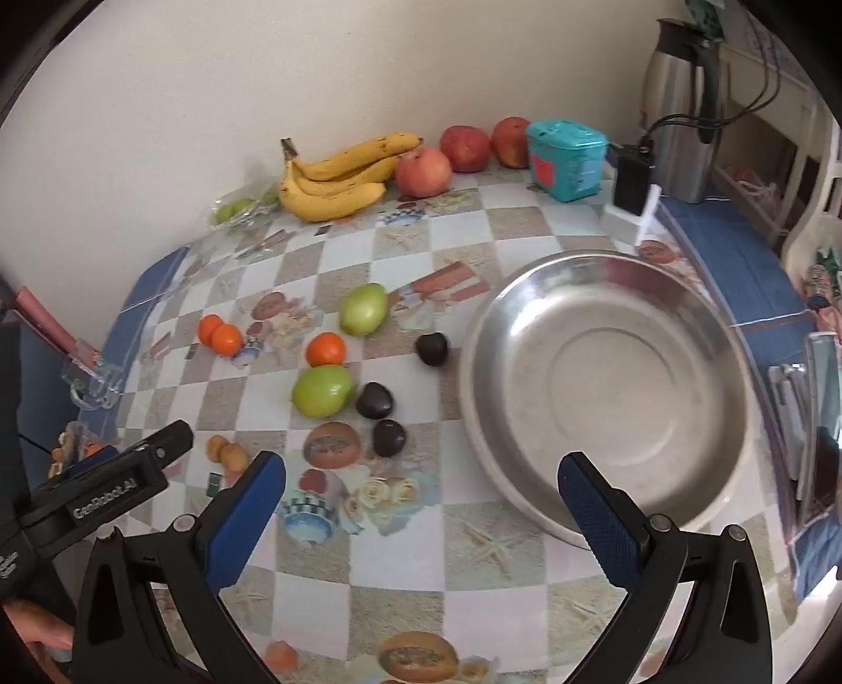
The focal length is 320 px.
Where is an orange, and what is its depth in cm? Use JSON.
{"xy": [326, 350], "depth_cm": 25.3}
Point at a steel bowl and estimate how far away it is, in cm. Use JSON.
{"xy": [598, 354], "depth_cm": 22.4}
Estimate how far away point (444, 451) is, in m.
0.218
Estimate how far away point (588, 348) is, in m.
0.229
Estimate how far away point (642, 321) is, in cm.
22.5
